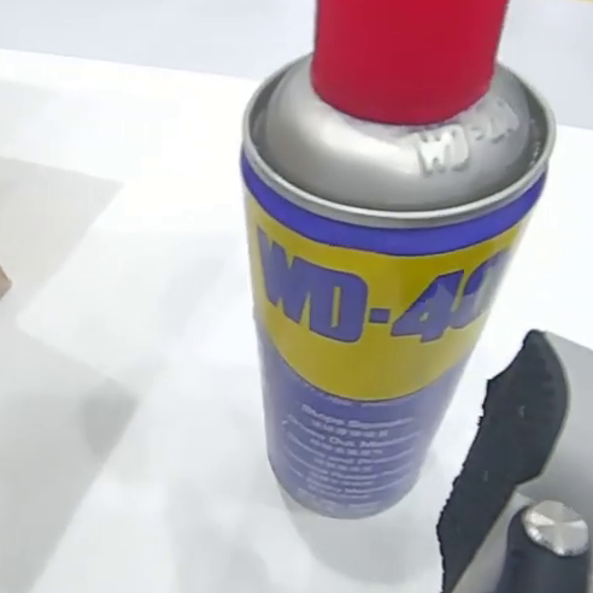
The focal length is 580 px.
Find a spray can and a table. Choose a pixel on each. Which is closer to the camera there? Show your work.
Spray can: at (392, 264), depth ≈ 11.2 cm
Table: at (83, 277), depth ≈ 32.0 cm
Comparison: 11.2 < 32.0
Closer: spray can
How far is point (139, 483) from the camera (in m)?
0.247
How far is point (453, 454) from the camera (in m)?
0.234
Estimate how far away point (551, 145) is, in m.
0.105
